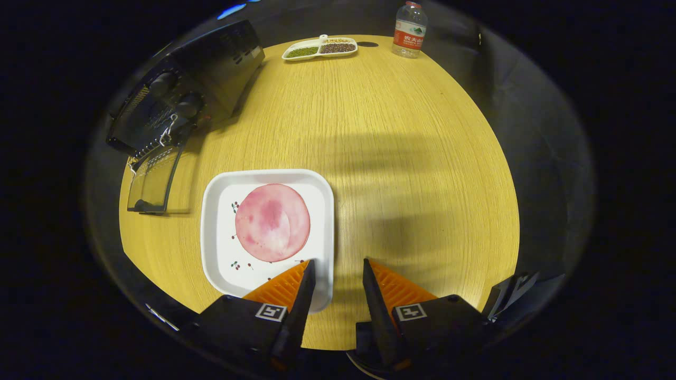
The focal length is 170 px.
I'd like to know which is nearer the camera: the wooden counter at pixel [401, 158] or the spot at pixel [435, 300].
the spot at pixel [435, 300]
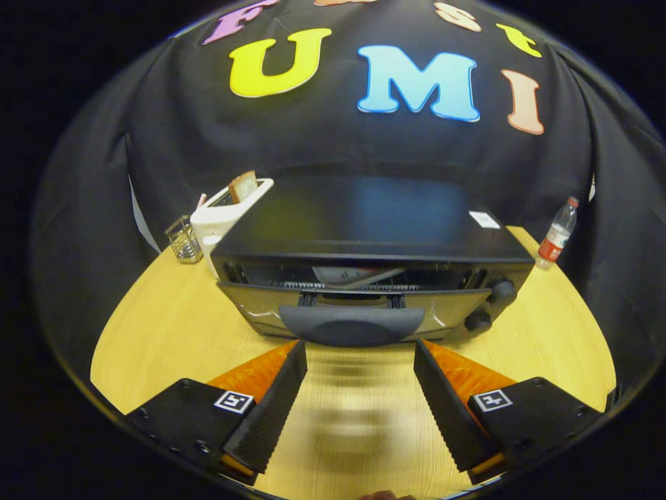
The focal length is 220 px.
I'd like to know which is nearer the camera: the spot at pixel [286, 169] or the black toaster oven at pixel [372, 229].
the black toaster oven at pixel [372, 229]
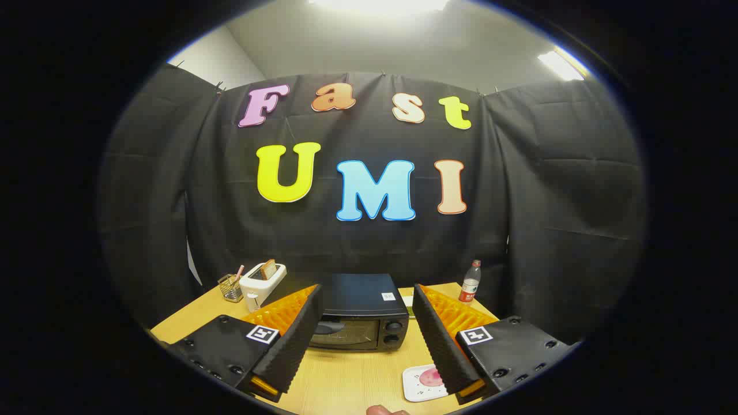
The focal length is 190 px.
I'd like to know which is nearer the camera: the plastic bottle at pixel [472, 280] or the white slot toaster at pixel [262, 282].
the white slot toaster
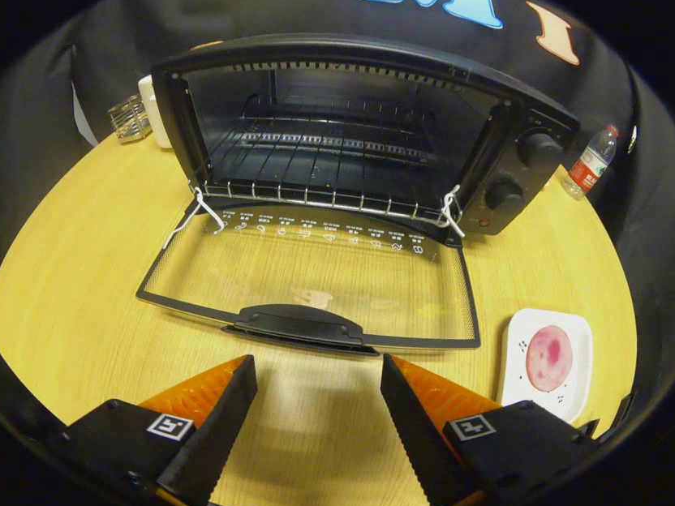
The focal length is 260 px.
I'd like to know which is nearer the camera: the spot at pixel [407, 358] or the spot at pixel [422, 225].
the spot at pixel [407, 358]
